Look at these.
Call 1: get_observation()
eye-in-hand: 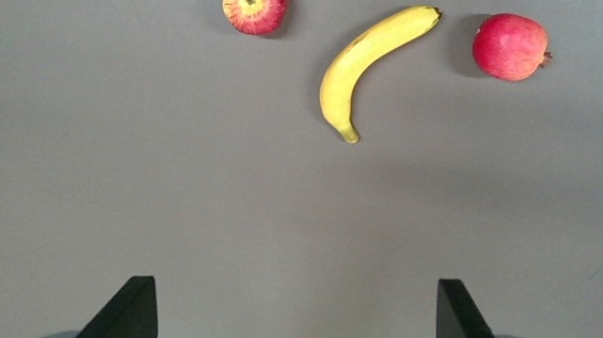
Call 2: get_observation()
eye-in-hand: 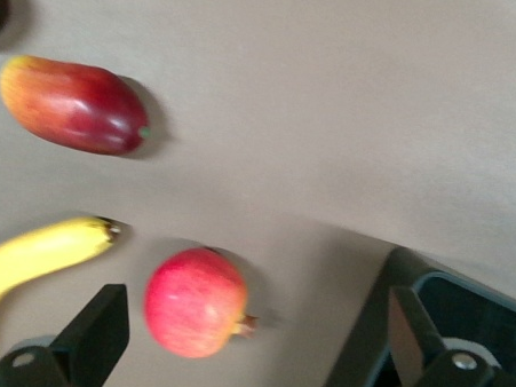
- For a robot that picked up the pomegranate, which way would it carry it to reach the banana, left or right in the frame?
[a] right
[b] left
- [b] left
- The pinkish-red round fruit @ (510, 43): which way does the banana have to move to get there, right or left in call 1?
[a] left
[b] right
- [b] right
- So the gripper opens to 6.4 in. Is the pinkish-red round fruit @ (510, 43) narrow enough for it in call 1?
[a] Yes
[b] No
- [a] Yes
